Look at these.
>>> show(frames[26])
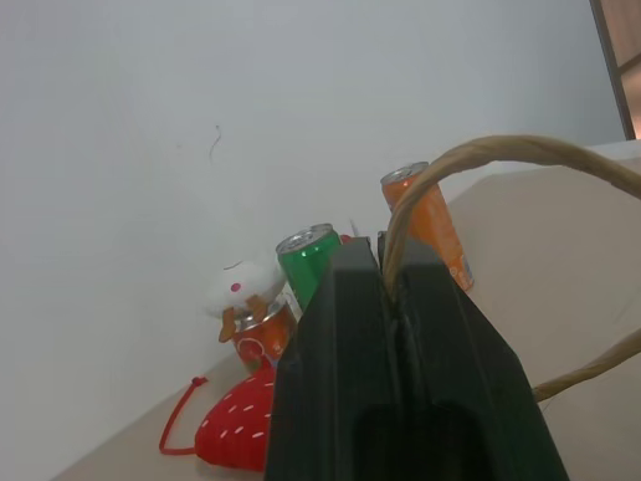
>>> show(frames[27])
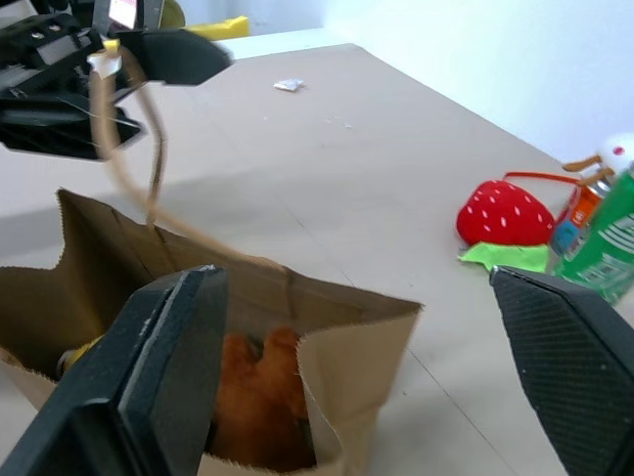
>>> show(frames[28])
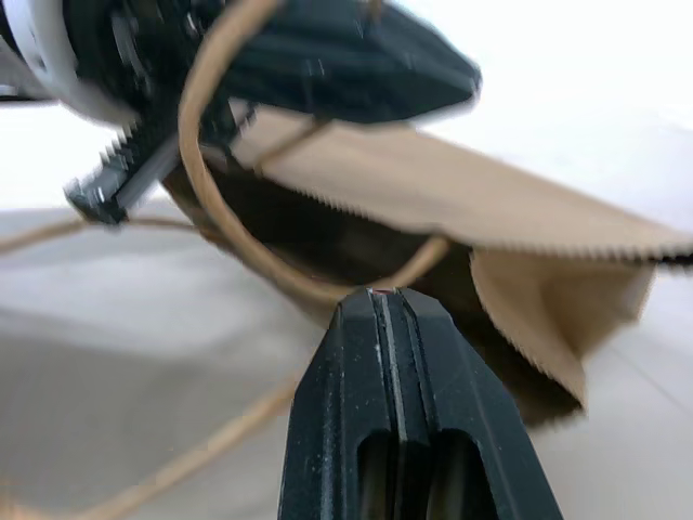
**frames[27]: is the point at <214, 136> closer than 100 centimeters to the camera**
Yes

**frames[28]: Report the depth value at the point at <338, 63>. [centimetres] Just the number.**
9.7

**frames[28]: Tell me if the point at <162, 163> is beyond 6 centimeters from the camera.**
Yes

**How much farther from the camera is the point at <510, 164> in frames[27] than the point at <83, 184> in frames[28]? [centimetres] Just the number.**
39.9

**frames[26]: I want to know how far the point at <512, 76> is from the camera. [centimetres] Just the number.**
88.6

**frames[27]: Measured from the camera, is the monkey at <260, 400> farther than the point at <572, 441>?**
Yes

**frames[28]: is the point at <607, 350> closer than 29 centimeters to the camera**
Yes

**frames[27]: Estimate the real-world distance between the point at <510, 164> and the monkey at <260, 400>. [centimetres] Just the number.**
43.4

